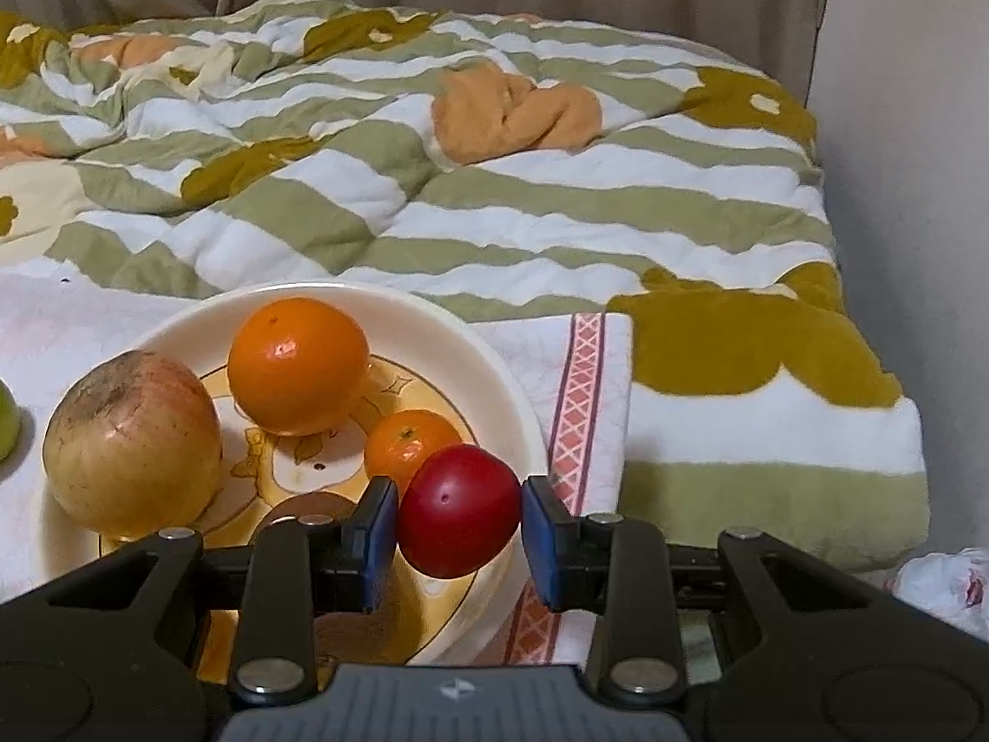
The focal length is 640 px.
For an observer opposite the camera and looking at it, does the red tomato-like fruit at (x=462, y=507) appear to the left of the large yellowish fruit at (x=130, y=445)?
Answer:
Yes.
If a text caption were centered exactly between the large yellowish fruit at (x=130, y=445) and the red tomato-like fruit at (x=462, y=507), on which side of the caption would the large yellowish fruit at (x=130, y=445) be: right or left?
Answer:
Left.
